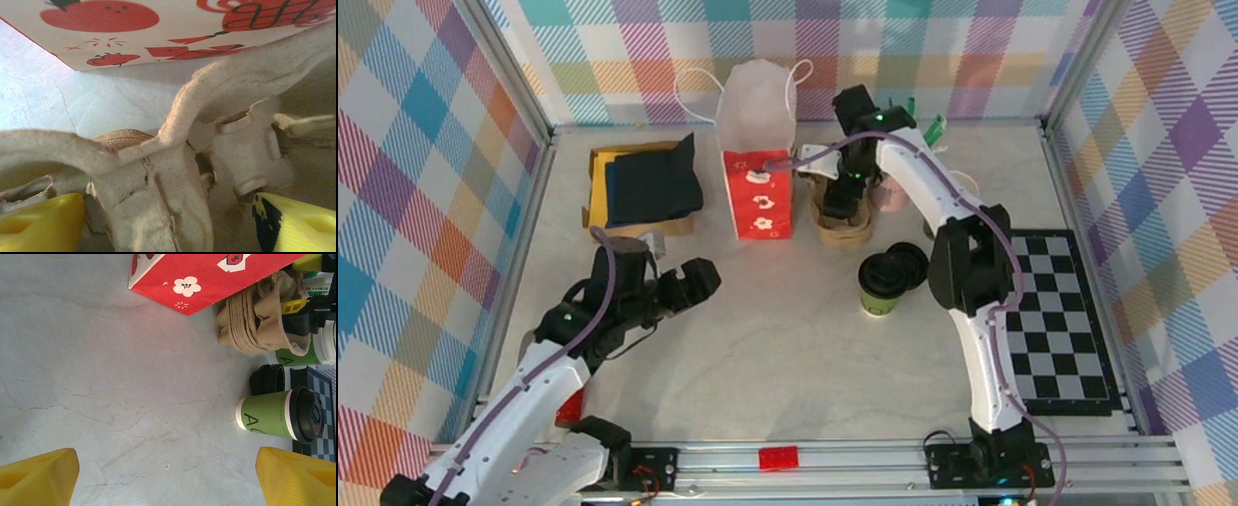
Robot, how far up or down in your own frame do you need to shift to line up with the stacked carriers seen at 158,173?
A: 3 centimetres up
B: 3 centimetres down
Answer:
A
